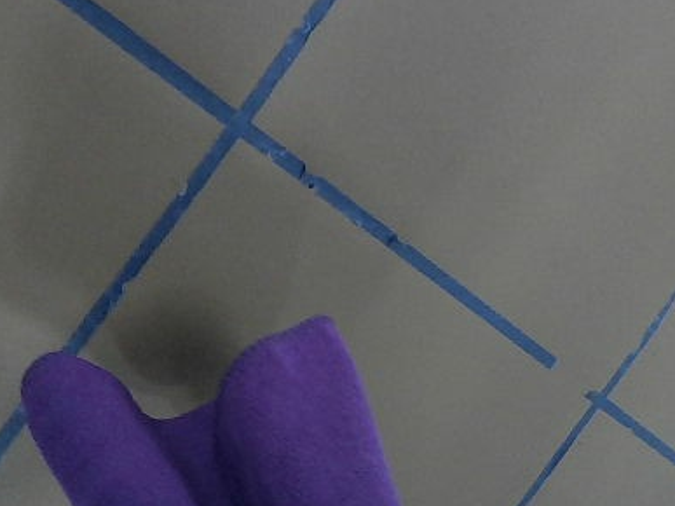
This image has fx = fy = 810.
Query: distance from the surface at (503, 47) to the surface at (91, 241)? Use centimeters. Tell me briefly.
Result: 26.3 centimeters or so.
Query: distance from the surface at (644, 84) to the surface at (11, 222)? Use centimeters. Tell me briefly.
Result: 41.1 centimeters or so.
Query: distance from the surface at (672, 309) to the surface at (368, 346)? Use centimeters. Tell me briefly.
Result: 28.5 centimeters or so.
